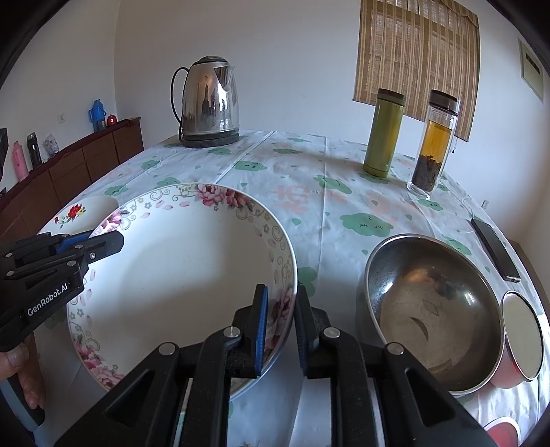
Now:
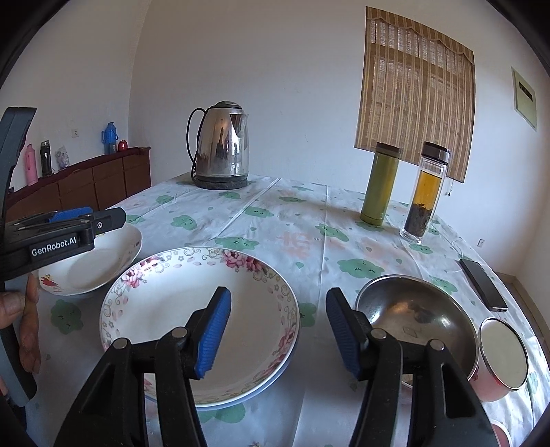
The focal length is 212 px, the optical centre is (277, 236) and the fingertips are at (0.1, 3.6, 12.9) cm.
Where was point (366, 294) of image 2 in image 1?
[377, 258]
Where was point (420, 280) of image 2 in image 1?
[439, 242]
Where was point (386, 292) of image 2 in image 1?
[400, 255]
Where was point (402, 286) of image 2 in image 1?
[420, 249]
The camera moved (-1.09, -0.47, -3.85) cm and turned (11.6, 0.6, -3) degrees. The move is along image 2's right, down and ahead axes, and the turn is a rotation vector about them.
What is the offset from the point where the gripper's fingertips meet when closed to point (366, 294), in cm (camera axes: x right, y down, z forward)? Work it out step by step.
Same point in image 1: (377, 258)
Lens distortion: too large to triangulate
Estimated depth: about 16.0 cm
Right of the camera: about 7.4 cm
Down from the camera: about 4.8 cm
Offset = (right, down, depth) - fingertips = (7.4, 4.8, 16.0) - (0.1, 3.6, 12.9) = (7.3, 1.2, 3.1) cm
Between the fingers? no
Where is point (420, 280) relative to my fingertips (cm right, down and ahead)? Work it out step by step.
Same point in image 1: (439, 242)
Lens distortion: too large to triangulate
Estimated depth: about 17.2 cm
Right of the camera: about 14.3 cm
Down from the camera: about 4.4 cm
Offset = (right, down, depth) - fingertips = (14.3, 4.4, 17.2) - (0.1, 3.6, 12.9) = (14.2, 0.8, 4.3) cm
Between the fingers? no
